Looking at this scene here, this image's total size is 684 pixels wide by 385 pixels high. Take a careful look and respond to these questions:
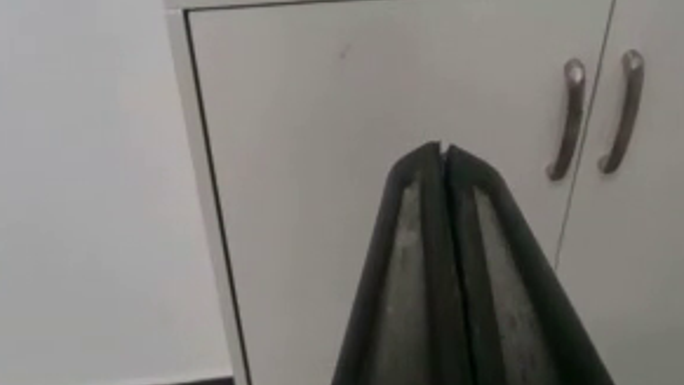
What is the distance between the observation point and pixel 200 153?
16.44 inches

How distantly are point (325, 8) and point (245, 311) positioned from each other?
21.7cm

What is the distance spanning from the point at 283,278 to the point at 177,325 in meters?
0.46

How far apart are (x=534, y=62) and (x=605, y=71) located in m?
0.05

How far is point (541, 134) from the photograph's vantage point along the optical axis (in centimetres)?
45.9

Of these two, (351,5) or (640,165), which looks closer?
(351,5)

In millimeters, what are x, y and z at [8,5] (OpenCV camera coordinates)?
(-272, -153, 649)

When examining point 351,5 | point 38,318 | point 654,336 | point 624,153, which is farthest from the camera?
point 38,318

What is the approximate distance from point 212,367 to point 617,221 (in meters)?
0.60

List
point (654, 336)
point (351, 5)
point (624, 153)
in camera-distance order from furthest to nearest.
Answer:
point (654, 336)
point (624, 153)
point (351, 5)

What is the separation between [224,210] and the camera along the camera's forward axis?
1.480 feet

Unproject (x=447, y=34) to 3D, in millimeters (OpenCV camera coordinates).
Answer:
(56, -83, 403)

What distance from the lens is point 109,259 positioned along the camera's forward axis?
2.746ft

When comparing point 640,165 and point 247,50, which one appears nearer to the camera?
point 247,50

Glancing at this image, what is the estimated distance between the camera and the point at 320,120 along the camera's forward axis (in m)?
0.42

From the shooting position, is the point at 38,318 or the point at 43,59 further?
the point at 38,318

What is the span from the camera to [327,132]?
43.1 cm

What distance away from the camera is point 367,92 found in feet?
1.37

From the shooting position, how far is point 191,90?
39.4 centimetres

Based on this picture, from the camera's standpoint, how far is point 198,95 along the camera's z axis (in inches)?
15.71

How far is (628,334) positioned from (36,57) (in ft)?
1.80

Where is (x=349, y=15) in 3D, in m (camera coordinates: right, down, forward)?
(0.004, -0.088, 0.388)

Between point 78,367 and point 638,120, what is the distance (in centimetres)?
73.5
